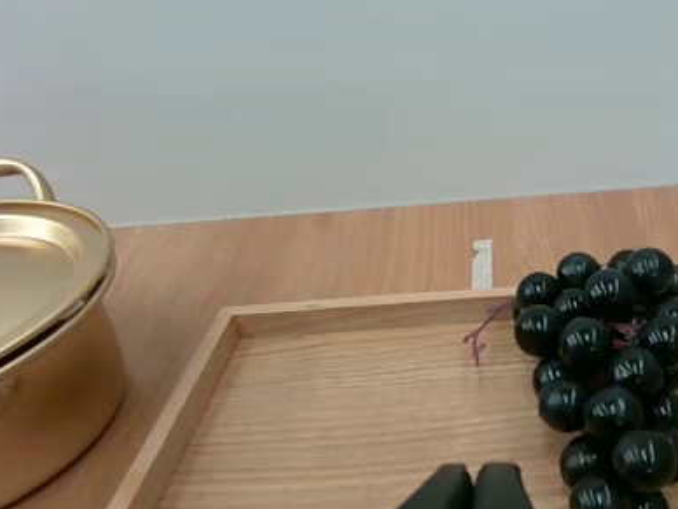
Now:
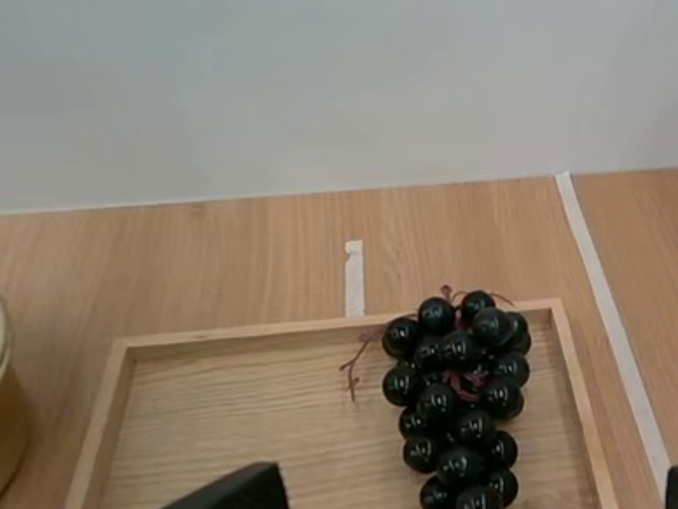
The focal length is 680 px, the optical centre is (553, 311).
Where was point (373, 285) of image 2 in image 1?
[502, 275]
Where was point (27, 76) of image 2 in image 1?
[180, 69]
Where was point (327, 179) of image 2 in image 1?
[458, 186]
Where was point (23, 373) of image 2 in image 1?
[128, 351]
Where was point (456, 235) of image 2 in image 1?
[596, 233]
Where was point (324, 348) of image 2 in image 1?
[446, 325]
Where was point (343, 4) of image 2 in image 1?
out of view
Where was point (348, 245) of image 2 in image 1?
[477, 244]
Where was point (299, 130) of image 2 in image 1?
[432, 127]
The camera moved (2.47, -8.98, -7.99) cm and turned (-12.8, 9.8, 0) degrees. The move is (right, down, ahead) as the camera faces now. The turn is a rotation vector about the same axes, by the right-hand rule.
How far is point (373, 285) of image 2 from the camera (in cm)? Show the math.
Match in image 1: (502, 275)
Lens distortion: small
Corrected for the turn = (502, 275) rotated by (12.8, -9.8, 0) degrees = (377, 114)
Parallax in y = 114 − 285 = -171 px
Pixels from centre = 114 − 311 = -197 px
Depth = (focal length × move down − pixels from centre × move ahead) / parallax = (680 × (-8.98) − (-197) × (-7.99)) / (-171) = (-6106.4 − 1574.03) / (-171) = -7680.43 / (-171) = 44.9 cm
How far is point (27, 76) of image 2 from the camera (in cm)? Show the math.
Match in image 1: (180, 69)
Lens distortion: too large to triangulate
Estimated depth ≈ 40.7 cm
